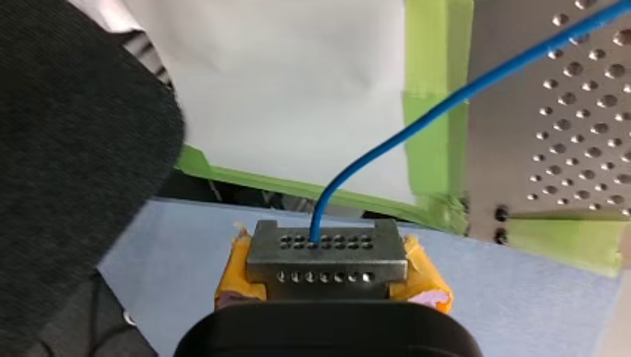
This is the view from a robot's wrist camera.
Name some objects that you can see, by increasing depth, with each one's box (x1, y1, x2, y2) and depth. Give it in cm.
1. perforated metal plate: [467, 0, 631, 238], 29.1 cm
2. green tape: [507, 219, 630, 277], 33.7 cm
3. white paper sheet: [125, 0, 415, 204], 36.6 cm

